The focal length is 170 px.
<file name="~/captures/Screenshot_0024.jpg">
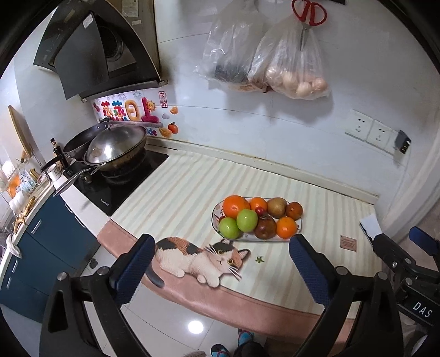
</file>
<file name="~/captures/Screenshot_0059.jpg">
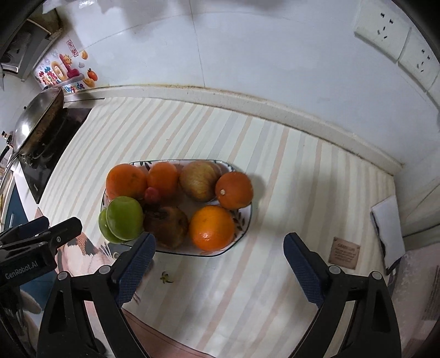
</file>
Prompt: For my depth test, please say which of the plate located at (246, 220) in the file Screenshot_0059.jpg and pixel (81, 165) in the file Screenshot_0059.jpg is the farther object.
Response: Pixel (81, 165) in the file Screenshot_0059.jpg.

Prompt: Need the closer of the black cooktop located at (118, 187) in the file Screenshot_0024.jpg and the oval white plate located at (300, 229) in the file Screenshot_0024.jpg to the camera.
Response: The oval white plate.

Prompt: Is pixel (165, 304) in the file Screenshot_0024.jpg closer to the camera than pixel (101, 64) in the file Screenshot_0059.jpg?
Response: No.

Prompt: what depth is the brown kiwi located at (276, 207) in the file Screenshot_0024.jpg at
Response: 472 mm.

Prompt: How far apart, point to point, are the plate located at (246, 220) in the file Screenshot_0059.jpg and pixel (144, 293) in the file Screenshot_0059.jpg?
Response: 216 mm.

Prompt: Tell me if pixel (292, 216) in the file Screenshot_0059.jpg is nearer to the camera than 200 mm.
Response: No.

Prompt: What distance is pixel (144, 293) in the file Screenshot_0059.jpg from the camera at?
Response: 232 mm.

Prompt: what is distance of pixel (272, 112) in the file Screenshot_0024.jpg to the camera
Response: 516 mm.

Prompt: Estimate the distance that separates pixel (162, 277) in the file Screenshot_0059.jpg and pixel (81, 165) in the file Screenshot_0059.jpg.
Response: 366 mm.

